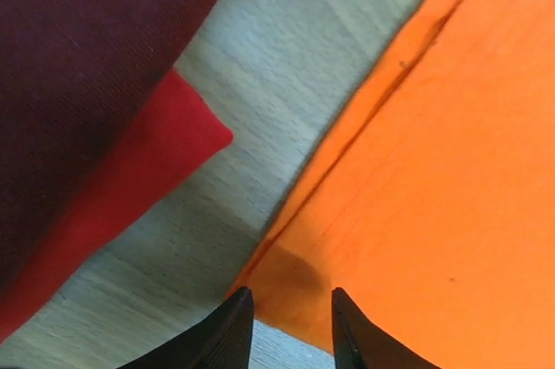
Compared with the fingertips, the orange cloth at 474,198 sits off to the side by 2.8 inches right.
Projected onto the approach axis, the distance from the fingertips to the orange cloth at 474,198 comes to 1.6 inches.
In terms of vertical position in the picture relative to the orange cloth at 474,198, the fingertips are further down.
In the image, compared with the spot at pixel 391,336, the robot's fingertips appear higher.
